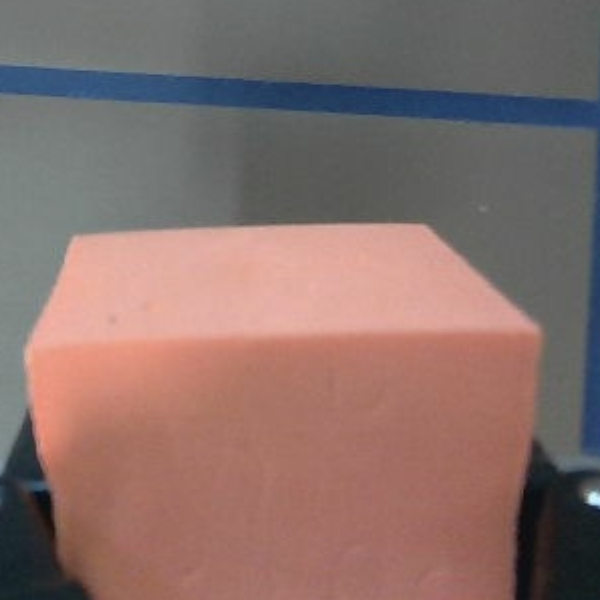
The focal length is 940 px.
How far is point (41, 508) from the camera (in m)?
0.115
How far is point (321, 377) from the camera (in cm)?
11.7
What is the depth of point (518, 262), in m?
0.327
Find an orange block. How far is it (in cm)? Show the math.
Location: (284, 413)
Edges: (39, 445), (528, 445)
Span in the image = 528 - 39 = 489 px
True span ≈ 6.1 cm
Depth = focal length * true span / span in the image = 940 * 6.1 / 489 = 11.7 cm
